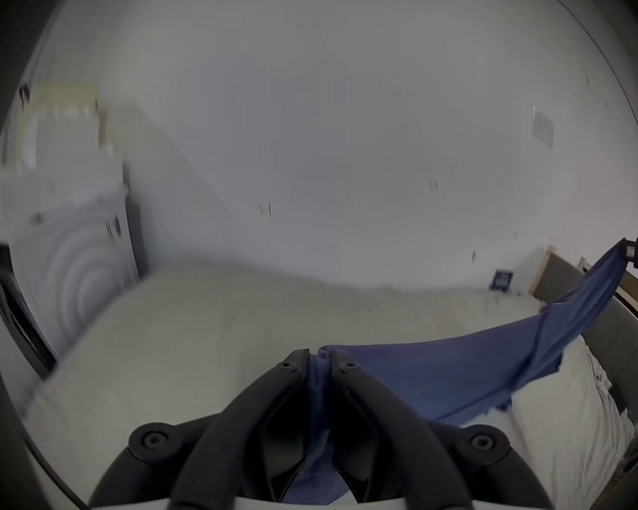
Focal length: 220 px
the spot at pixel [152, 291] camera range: 59.0 cm
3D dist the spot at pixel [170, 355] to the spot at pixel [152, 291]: 29.5 cm
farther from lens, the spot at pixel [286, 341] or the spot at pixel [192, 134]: the spot at pixel [192, 134]
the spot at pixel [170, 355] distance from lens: 40.7 cm
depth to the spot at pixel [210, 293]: 65.1 cm
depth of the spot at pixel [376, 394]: 6.8 cm
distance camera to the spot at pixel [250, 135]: 71.9 cm
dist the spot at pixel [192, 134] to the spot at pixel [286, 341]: 82.5 cm
